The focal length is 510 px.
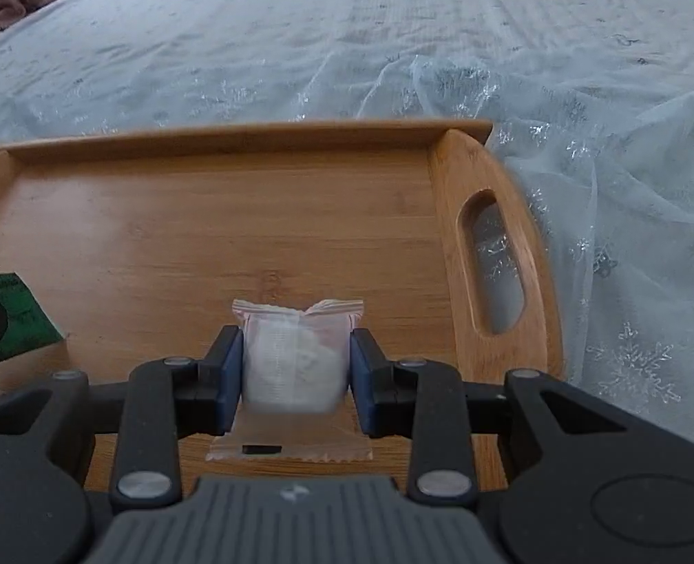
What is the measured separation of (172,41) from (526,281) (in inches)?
19.87

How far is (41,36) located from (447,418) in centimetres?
88.0

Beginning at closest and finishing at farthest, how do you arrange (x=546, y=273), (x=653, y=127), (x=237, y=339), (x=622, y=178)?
(x=237, y=339) < (x=546, y=273) < (x=622, y=178) < (x=653, y=127)

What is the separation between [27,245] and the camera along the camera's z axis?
0.268 m

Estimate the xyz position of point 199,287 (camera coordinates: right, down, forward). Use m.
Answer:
(-0.071, 0.003, 0.241)

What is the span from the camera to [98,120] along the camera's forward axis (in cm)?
38.7

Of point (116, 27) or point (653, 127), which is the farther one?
point (116, 27)

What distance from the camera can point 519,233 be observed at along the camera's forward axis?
21.2cm

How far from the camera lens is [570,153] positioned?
0.272m

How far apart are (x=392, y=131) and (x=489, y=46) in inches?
9.70

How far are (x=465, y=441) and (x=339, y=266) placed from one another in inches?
7.08

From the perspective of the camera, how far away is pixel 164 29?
586 millimetres

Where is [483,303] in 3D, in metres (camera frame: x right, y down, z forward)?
(0.059, 0.010, 0.217)

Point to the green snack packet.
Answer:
(5, 318)

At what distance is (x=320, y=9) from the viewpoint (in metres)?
0.590

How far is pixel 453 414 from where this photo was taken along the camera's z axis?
0.263 ft

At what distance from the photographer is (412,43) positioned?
482 mm

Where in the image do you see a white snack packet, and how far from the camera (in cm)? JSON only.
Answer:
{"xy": [295, 361], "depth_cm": 12.9}

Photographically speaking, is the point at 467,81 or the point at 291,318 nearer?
the point at 291,318
